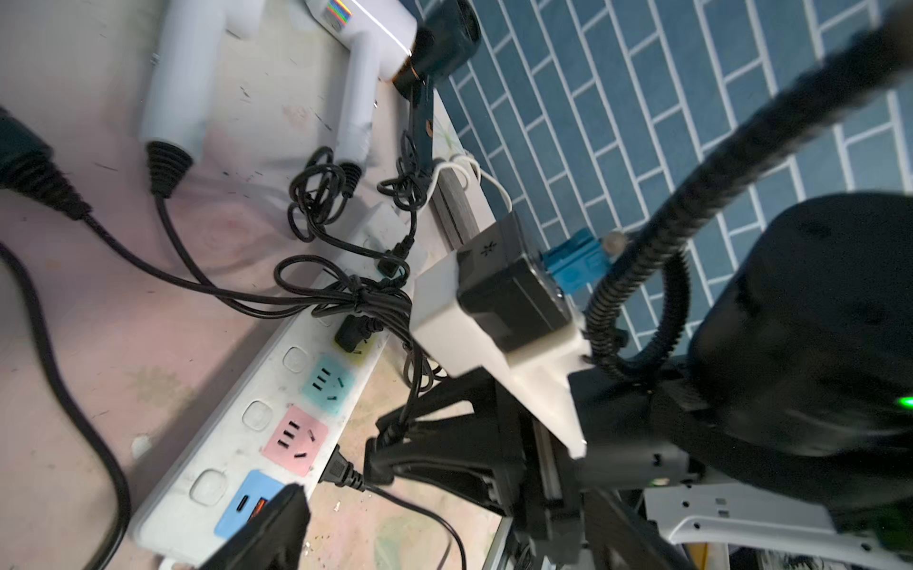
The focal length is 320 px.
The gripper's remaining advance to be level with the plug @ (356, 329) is 16.2 cm.
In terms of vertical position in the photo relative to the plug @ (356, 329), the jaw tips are further down.
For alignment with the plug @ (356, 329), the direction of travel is left.
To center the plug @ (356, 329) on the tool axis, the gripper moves 7.3 cm to the left and 4.6 cm down.
